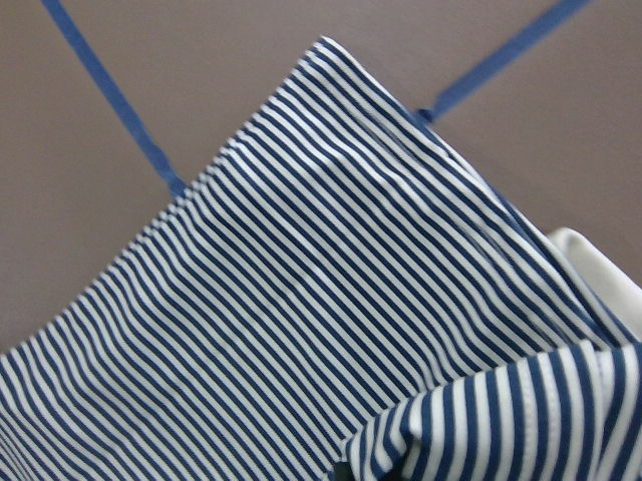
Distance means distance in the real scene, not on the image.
Point 276,384 and point 579,400 are 14.0 cm apart.
Point 253,418 and point 19,212 are 18.8 cm apart.
Point 21,291 and point 525,214 are 28.6 cm apart.
The camera sees point 276,384 at a depth of 24.2 cm.
The camera sees point 253,418 at a depth of 24.5 cm.
Of point 19,212 and point 525,214, the shallower in depth is point 525,214.
